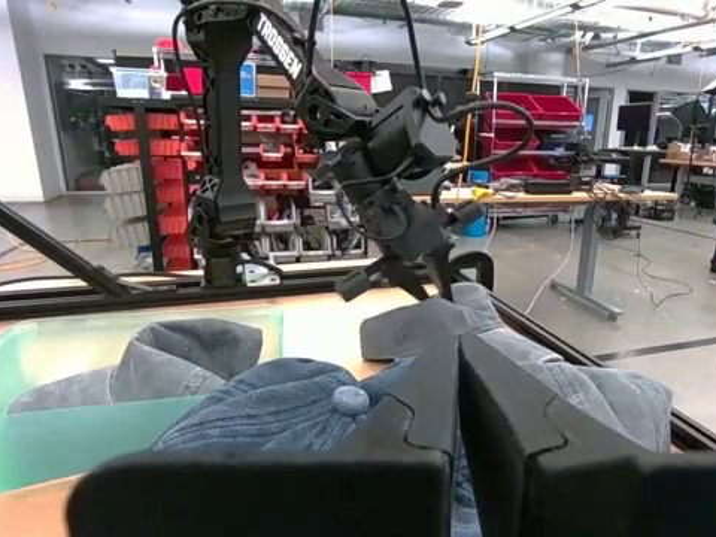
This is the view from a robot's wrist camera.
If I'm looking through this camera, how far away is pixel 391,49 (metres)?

approx. 4.79 m

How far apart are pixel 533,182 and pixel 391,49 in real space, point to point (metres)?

approx. 2.91 m

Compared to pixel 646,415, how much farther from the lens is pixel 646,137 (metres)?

approx. 4.23 m

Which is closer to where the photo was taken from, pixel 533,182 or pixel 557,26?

pixel 533,182

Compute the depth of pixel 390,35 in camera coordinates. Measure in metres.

approx. 4.76 m

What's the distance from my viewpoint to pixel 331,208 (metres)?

approx. 2.27 m

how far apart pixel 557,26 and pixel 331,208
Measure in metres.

approx. 4.06 m

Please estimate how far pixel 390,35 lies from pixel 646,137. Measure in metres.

approx. 2.73 m

